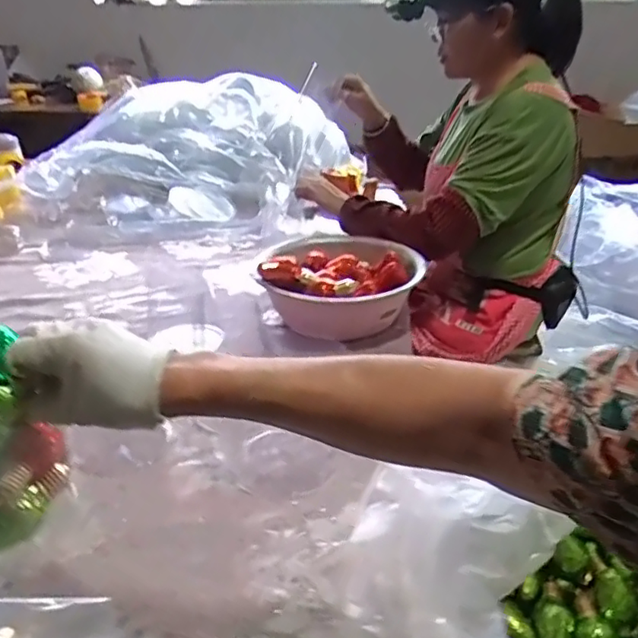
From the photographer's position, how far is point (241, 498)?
66.8cm

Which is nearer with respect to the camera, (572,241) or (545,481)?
(545,481)

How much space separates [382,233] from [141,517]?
734 millimetres

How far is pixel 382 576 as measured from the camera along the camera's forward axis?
506mm

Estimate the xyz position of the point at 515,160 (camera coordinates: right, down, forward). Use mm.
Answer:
(350, -283, 1098)

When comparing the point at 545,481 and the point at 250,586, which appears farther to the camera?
the point at 250,586

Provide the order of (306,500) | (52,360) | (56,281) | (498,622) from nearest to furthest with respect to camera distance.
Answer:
(52,360) → (498,622) → (306,500) → (56,281)

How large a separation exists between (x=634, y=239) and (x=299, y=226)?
1407mm

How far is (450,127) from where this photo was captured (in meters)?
1.27

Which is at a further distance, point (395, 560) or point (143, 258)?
point (143, 258)

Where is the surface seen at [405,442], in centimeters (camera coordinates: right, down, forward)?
(5.6, 8.1, 38.9)

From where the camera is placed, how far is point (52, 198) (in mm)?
1570

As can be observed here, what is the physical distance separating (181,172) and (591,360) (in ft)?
4.72

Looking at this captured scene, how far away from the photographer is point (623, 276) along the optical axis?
223.1 cm

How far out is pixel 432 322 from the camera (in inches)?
47.86

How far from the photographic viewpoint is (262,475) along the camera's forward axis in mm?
677

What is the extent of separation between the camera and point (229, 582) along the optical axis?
56.8cm

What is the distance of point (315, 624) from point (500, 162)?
85.3 centimetres

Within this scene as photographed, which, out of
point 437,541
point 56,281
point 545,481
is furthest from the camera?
point 56,281

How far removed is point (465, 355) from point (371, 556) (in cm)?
79.1

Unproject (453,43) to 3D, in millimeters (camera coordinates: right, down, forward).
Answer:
(232, -474, 1071)

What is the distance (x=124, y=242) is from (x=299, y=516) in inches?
39.83

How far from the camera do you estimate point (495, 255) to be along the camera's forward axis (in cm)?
123.4
